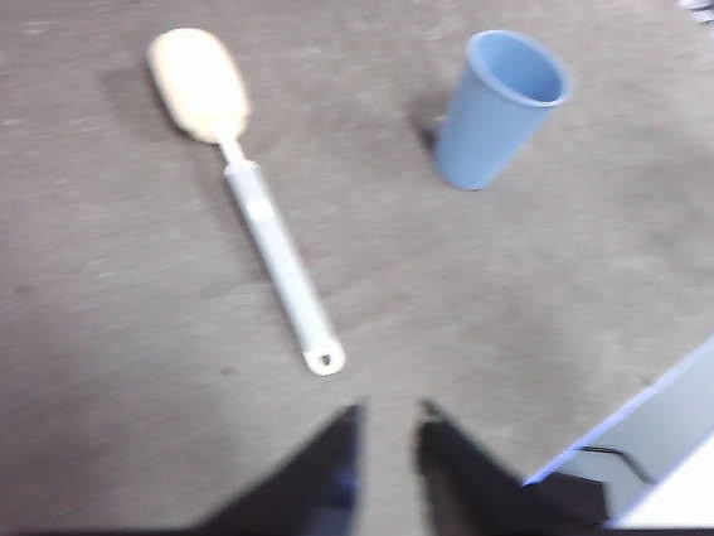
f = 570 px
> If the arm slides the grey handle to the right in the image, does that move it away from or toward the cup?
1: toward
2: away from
1
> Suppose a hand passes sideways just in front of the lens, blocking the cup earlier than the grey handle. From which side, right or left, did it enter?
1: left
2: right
2
